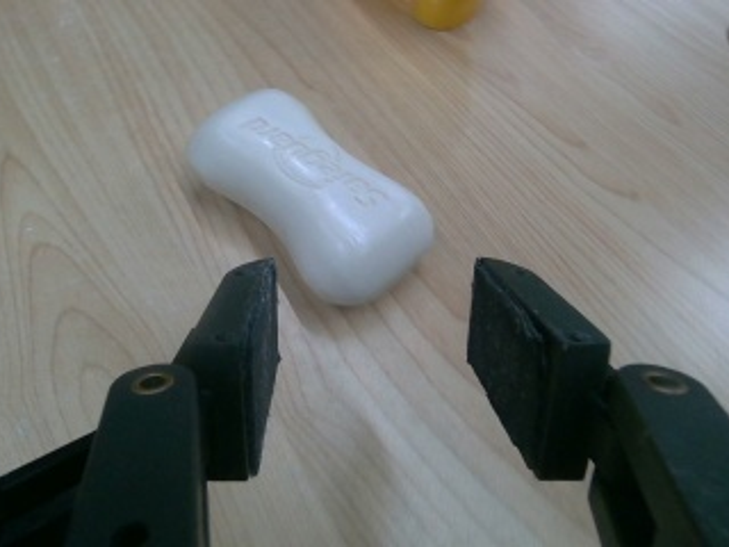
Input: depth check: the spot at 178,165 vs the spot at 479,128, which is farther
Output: The spot at 479,128
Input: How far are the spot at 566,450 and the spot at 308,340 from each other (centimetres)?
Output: 10.3 centimeters
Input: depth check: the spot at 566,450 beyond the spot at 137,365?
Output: No
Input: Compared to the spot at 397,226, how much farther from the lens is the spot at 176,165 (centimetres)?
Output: 3.4 centimeters
